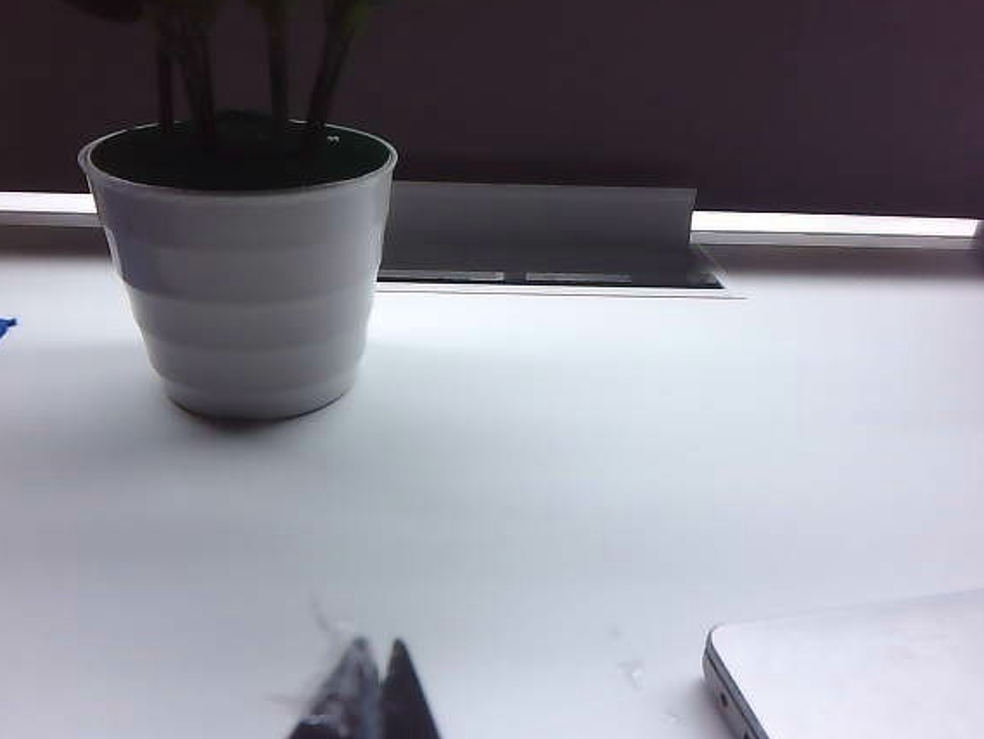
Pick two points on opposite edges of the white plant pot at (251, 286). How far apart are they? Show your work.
True span ≈ 12.8 cm
Opposite edges: (121, 276), (374, 283)
Apparent span = √((374 − 121)² + (283 − 276)²) = 253 px
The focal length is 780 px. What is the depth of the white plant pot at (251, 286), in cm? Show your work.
Depth = focal length × true span ÷ apparent span = 780 × 12.8 ÷ 253 = 39.5 cm
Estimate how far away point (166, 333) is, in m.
0.410
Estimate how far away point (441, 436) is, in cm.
43.2
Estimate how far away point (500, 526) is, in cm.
36.6
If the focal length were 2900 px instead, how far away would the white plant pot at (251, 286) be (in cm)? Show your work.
Depth = focal length × true span ÷ apparent span = 2900 × 12.8 ÷ 253 = 146.7 cm
